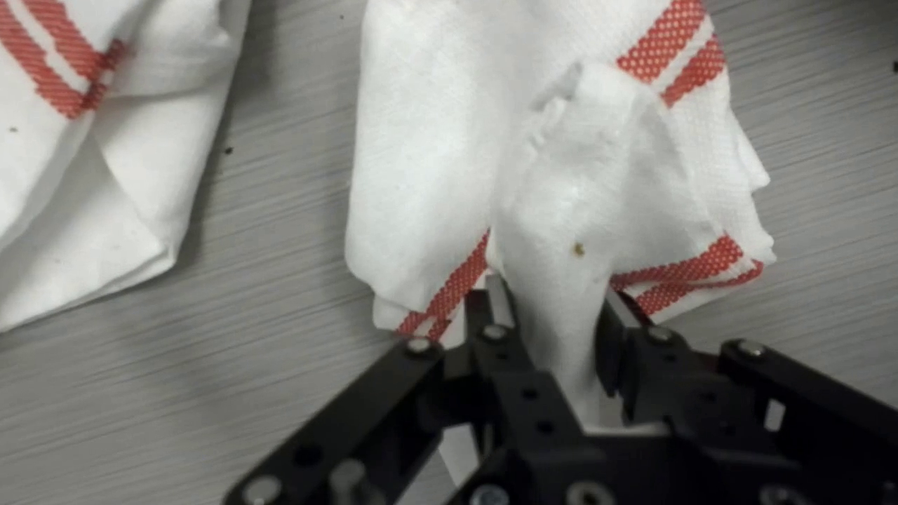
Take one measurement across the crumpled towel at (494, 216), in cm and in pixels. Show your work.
Actual size: about 12.4 cm
Endpoints: (348, 216), (758, 216)
Size in pixels = 758 - 348 = 410 px
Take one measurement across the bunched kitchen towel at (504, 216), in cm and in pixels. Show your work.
Actual size: about 12.4 cm
Endpoints: (348, 216), (758, 216)
Size in pixels = 758 - 348 = 410 px
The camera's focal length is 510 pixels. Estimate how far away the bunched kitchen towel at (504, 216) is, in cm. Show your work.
Depth = focal length * actual size / size in pixels = 510 * 12.4 / 410 = 15.4 cm
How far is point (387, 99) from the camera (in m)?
0.152
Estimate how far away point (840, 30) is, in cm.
16.5
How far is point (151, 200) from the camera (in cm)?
16.9
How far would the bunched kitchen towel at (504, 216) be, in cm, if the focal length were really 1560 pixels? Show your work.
Depth = focal length * actual size / size in pixels = 1560 * 12.4 / 410 = 47.2 cm
